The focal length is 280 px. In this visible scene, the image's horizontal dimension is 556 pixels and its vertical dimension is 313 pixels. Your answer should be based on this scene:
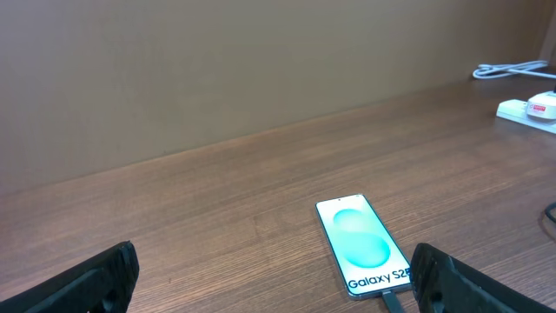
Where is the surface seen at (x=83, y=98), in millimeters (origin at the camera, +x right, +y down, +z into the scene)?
(-356, -108, 510)

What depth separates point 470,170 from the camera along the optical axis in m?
0.415

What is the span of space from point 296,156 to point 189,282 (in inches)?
11.45

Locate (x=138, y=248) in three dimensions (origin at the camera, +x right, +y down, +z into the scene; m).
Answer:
(-0.183, 0.118, 0.365)

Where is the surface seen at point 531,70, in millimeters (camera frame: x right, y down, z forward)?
(697, -239, 769)

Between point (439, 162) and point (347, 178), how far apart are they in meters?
0.152

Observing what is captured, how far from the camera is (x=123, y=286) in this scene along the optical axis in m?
0.086

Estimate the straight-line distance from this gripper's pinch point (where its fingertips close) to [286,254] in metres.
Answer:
0.241

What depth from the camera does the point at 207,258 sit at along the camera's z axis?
334mm

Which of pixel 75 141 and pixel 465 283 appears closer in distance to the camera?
pixel 465 283

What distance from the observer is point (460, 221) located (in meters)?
0.333

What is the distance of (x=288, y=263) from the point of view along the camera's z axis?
0.312m

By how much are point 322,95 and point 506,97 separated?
420 mm

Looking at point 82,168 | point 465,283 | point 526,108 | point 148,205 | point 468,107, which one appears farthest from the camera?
point 468,107

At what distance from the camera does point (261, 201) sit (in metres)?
0.418

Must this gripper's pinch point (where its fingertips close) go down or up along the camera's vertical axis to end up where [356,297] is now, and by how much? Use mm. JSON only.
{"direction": "down", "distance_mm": 98}

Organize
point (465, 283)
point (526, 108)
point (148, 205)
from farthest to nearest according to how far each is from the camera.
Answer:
point (526, 108), point (148, 205), point (465, 283)

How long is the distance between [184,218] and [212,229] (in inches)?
2.20

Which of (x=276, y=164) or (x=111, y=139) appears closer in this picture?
(x=276, y=164)

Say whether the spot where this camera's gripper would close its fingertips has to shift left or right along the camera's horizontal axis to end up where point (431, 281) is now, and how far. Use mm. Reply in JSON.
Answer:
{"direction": "right", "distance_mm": 47}

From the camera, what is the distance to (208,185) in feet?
1.566

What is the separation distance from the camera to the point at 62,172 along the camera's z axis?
1.818 feet

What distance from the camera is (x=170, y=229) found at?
0.389m

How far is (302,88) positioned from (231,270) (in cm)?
44.7

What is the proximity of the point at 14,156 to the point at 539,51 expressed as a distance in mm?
1326

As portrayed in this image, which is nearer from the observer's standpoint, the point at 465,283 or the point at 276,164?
the point at 465,283

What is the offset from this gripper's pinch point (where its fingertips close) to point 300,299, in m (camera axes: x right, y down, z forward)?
(0.022, 0.104, 0.177)
